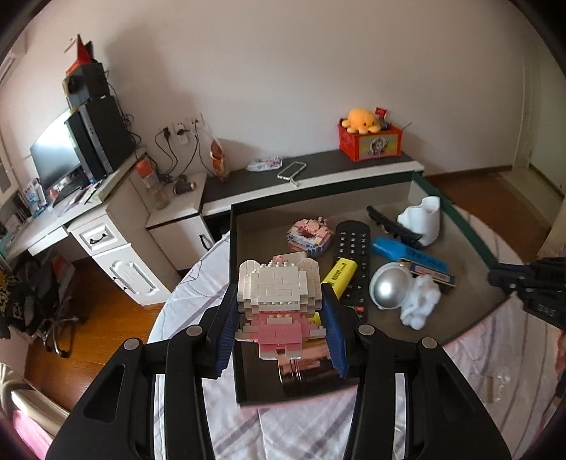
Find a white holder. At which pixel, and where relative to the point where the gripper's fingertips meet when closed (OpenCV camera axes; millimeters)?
(423, 219), offset (171, -50, 83)

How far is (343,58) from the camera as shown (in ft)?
2.801

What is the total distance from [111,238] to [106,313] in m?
0.776

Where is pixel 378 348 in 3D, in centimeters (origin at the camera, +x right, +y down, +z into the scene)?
(3.6, 4.1, 6.4)

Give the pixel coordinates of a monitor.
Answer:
[57,156]

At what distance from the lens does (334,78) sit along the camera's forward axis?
92.8cm

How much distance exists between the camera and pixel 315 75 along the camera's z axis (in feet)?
2.985

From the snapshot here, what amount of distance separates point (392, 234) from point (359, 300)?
0.382 ft

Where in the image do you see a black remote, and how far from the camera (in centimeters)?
(350, 255), 23.3 centimeters

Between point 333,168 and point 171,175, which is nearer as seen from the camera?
point 333,168

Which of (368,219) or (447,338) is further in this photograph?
(368,219)

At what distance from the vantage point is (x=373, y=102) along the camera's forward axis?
3.394 feet

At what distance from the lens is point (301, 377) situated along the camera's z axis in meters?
0.129

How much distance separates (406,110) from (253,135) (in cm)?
100.4

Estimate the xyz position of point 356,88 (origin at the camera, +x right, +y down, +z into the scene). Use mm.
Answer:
(442, -810, 977)

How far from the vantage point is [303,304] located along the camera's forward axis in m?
0.093

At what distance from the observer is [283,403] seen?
0.116m

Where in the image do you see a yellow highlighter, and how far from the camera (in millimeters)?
[340,274], 204 millimeters

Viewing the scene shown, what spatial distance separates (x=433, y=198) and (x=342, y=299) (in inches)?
7.09

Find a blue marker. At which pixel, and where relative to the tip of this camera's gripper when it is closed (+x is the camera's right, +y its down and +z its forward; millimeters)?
[407, 251], offset (151, -13, 91)

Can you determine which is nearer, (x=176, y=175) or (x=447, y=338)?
(x=447, y=338)

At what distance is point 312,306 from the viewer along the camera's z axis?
0.309 ft

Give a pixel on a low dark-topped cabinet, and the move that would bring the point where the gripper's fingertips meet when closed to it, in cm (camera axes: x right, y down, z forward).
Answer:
(318,170), offset (20.4, -34.3, 90.4)
